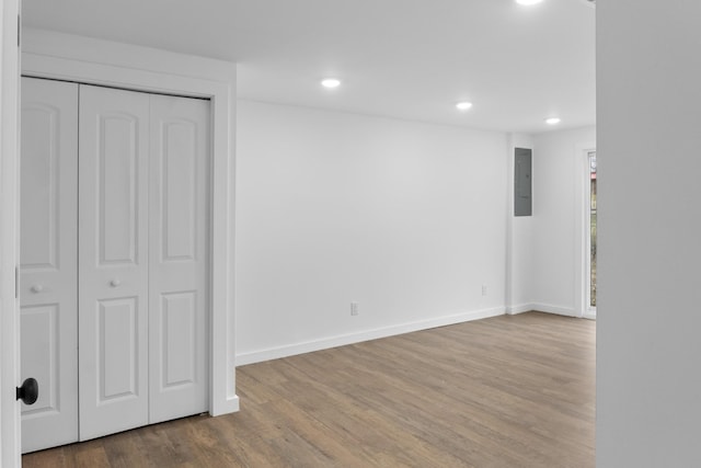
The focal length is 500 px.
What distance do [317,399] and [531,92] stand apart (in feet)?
10.2

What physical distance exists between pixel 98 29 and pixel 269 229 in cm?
227

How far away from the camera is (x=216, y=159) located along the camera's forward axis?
131 inches

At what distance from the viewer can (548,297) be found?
6648 millimetres

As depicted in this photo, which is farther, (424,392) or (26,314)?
(424,392)

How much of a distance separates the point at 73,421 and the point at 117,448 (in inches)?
12.8

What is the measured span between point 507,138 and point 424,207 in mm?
1705

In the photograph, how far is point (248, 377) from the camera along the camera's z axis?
162 inches

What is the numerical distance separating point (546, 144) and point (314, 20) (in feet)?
15.8

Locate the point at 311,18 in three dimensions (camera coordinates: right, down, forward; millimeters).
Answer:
(-208, -1155, 2658)

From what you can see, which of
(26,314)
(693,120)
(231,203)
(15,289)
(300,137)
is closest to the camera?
(693,120)

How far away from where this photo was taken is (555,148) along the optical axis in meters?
6.48

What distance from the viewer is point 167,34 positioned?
2881mm

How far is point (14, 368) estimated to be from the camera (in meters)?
0.98

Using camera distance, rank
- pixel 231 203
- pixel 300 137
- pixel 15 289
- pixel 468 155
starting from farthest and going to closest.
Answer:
pixel 468 155, pixel 300 137, pixel 231 203, pixel 15 289

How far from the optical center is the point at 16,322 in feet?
3.46

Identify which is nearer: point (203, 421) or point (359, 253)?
point (203, 421)

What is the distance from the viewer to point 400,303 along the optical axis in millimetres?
5590

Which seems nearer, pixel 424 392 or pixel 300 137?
pixel 424 392

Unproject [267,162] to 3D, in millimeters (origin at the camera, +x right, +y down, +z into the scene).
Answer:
(-768, -661, 4613)

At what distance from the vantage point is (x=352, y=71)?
3645 millimetres

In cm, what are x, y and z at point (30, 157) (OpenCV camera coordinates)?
(-180, -43, 279)

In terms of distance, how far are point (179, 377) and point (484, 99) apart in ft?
11.3
